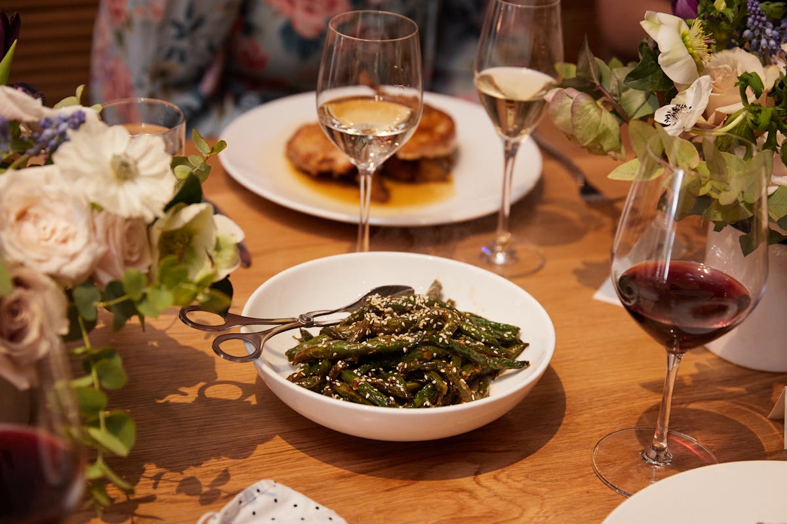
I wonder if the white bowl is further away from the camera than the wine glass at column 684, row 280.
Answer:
Yes
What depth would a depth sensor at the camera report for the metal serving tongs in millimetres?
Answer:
Approx. 781 millimeters
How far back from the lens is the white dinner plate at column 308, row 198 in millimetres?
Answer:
Approx. 1064 millimeters
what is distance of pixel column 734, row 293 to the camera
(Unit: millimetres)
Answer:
Approx. 711 millimeters
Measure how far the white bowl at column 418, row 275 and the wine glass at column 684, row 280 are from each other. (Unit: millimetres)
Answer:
Approx. 231 millimeters
